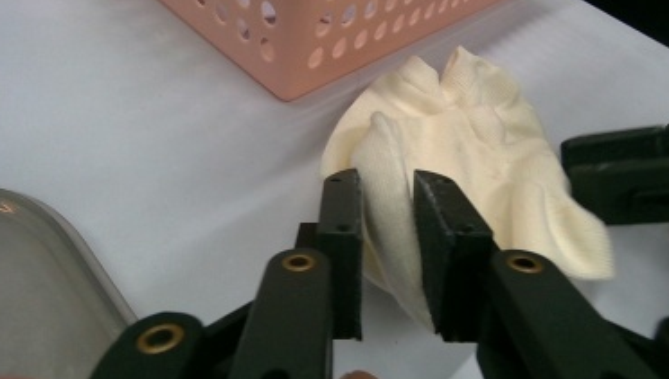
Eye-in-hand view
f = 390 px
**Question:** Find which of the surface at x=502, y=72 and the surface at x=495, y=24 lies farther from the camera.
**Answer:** surface at x=495, y=24

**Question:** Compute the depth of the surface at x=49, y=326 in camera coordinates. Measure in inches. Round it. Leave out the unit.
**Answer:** 4

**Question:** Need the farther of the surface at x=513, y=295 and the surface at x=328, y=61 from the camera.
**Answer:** surface at x=328, y=61

